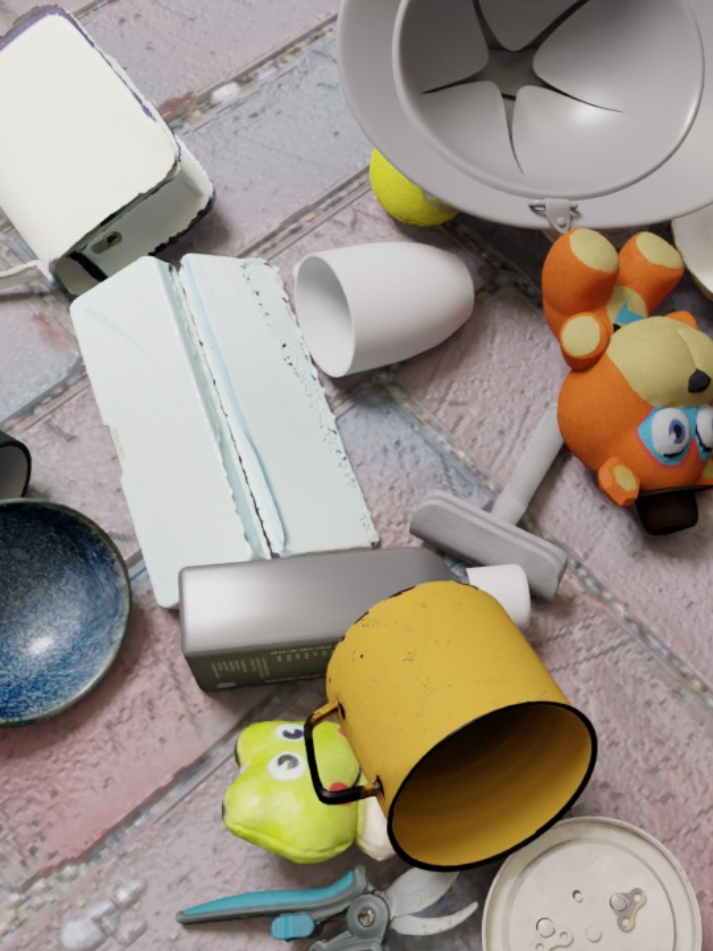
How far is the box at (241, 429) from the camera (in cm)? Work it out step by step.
Opposite edges: (154, 257), (248, 561)
Actual size ≈ 18.0 cm
Size in pixels = √((248 − 154)² + (561 − 257)²) = 318 px
Focal length ≈ 1210 px
Distance = focal length × actual size / size in pixels = 1210 × 18.0 / 318 = 68.5 cm
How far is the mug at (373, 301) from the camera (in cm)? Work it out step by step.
Opposite edges: (292, 300), (474, 300)
Actual size ≈ 10.9 cm
Size in pixels = 474 − 292 = 182 px
Distance = focal length × actual size / size in pixels = 1210 × 10.9 / 182 = 72.5 cm
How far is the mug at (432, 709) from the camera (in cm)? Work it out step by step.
Opposite edges: (357, 620), (528, 843)
Actual size ≈ 12.9 cm
Size in pixels = √((528 − 357)² + (843 − 620)²) = 281 px
Distance = focal length × actual size / size in pixels = 1210 × 12.9 / 281 = 55.5 cm
